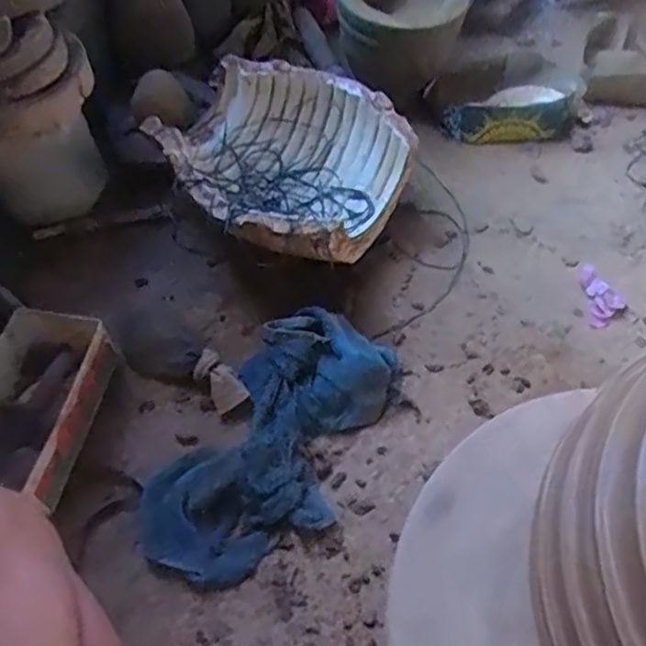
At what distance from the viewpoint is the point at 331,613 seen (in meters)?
0.743

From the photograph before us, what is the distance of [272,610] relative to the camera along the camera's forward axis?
74.2 cm

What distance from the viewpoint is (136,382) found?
2.861 ft

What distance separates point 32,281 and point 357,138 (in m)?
0.545

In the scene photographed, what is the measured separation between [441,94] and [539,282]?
397mm

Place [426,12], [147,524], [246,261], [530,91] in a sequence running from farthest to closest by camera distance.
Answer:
[530,91] → [426,12] → [246,261] → [147,524]

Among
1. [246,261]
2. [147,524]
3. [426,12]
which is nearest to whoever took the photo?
[147,524]

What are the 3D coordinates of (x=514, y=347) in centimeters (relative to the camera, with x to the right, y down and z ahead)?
(27.0, 3.4, 93.0)

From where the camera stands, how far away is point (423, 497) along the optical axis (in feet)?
1.806

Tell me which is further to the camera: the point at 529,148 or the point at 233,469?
the point at 529,148

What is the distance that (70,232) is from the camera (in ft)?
3.428

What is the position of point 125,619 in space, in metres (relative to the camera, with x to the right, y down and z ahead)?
(-0.221, 0.331, 0.734)

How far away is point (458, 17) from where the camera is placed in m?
1.046

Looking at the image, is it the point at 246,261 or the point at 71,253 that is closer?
the point at 246,261

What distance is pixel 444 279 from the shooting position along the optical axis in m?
0.985

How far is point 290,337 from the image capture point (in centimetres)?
85.4

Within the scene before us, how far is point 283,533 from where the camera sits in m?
0.774

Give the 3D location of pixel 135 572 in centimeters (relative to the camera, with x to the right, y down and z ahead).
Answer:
(-21.6, 28.7, 75.8)

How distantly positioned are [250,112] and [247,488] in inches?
22.37

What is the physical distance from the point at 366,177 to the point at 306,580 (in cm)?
57.5

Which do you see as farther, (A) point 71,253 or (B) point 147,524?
(A) point 71,253

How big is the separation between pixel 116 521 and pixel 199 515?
9.8 cm

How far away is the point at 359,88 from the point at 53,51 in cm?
41.9
